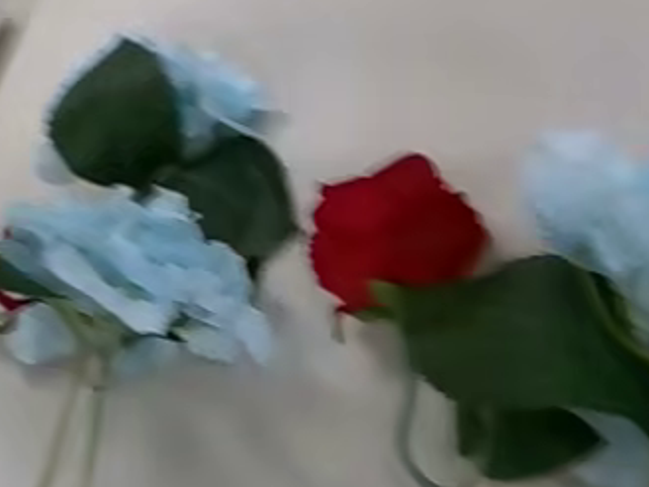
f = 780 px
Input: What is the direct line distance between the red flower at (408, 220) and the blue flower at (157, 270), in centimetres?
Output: 12.6
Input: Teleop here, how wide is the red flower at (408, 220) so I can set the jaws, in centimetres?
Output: 5.1
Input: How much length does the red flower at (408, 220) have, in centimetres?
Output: 7.5
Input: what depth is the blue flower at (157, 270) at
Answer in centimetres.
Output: 38.2
